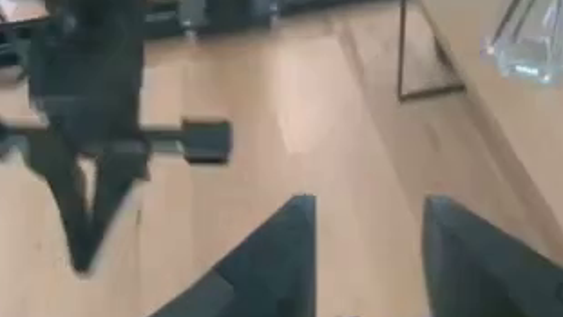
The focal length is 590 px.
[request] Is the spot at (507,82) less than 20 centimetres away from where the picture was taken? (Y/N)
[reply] N
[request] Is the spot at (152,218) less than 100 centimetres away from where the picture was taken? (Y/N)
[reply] Y
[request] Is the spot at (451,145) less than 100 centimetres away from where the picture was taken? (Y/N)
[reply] Y
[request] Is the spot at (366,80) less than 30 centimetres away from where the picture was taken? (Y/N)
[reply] N
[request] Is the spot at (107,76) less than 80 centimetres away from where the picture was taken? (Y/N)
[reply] Y
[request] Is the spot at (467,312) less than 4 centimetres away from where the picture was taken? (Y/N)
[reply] N
